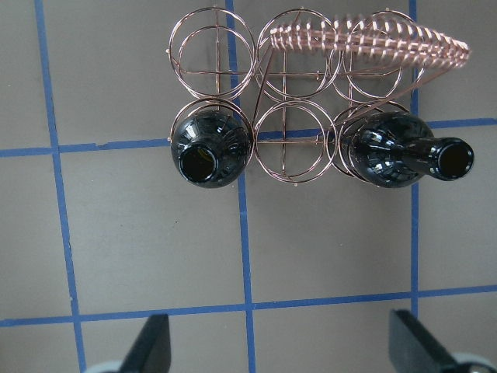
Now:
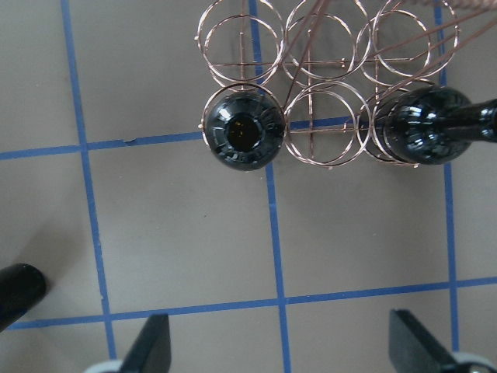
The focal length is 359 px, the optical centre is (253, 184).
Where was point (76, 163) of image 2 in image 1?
[47, 165]
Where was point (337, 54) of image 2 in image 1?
[312, 66]
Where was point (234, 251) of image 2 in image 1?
[204, 257]
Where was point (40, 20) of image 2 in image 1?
[12, 19]
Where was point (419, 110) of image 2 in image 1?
[379, 137]
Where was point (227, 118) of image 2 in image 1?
[191, 139]
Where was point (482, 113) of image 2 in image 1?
[432, 150]
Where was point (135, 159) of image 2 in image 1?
[107, 163]
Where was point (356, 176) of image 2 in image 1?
[325, 187]
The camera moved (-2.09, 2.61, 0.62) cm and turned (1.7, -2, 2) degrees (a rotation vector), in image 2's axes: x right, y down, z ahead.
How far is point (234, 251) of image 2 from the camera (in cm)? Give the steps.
In image 1: (204, 257)
Lens distortion: small
Corrected for the turn = (204, 257) rotated by (-1.7, 2, -2) degrees = (219, 269)
Shift in y = 269 - 251 = 18 px
Pixels from centre = 269 - 184 = 85 px
Depth = (focal length × move down - pixels from centre × move ahead) / shift = (359 × 2.61 - 85 × 0.62) / 18 = (936.99 - 52.7) / 18 = 884.29 / 18 = 49.1 cm
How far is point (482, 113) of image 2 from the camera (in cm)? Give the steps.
In image 1: (432, 150)
Lens distortion: small
Corrected for the turn = (432, 150) rotated by (-1.7, 2, -2) degrees = (446, 154)
Shift in y = 154 - 113 = 41 px
Pixels from centre = 154 - 184 = -30 px
Depth = (focal length × move down - pixels from centre × move ahead) / shift = (359 × 2.61 - (-30) × 0.62) / 41 = (936.99 - (-18.6)) / 41 = 955.59 / 41 = 23.3 cm
